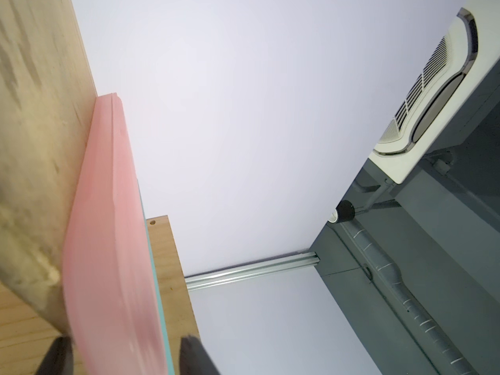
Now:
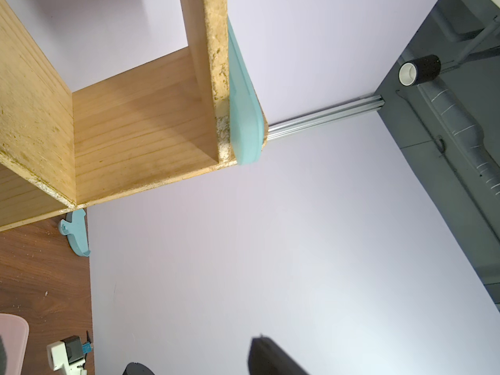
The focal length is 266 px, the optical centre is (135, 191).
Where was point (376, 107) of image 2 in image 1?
[312, 263]
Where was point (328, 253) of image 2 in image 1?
out of view
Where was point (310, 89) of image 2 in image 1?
[252, 242]
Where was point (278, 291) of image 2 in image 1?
out of view
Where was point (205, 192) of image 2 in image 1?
hidden
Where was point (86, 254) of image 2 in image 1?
out of view
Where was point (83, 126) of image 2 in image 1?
out of view
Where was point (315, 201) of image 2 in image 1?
[268, 368]
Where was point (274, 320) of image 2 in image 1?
out of view
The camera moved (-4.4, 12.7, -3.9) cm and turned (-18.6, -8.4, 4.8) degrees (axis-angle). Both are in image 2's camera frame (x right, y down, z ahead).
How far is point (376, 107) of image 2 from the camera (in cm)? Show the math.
Same point in image 1: (312, 263)
Lens distortion: small, but non-square pixels can throw off triangulation
Depth by eye ≈ 75.5 cm
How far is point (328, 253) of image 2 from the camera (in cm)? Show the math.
Same point in image 1: out of view, so can't triangulate
Depth by eye ≈ 67.8 cm
